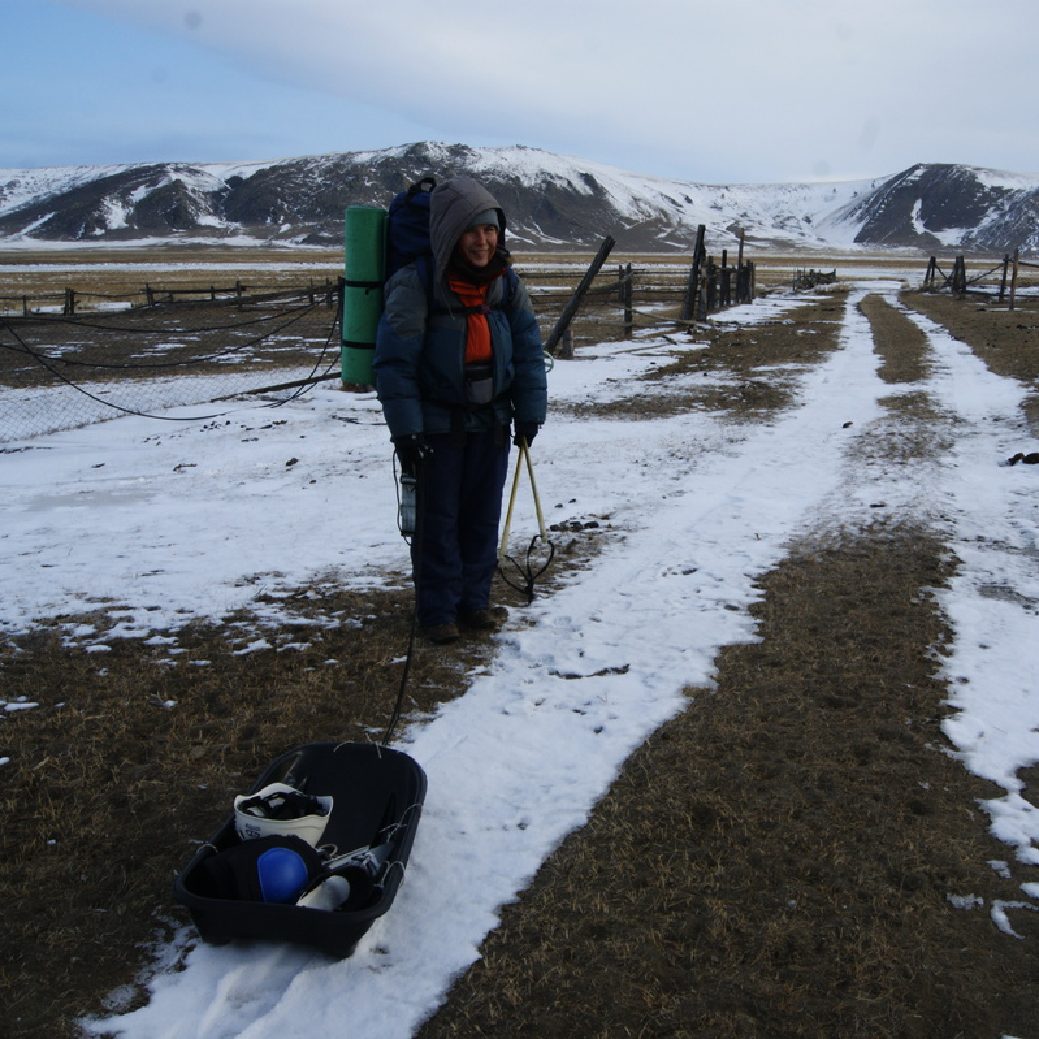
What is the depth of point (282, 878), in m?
2.465
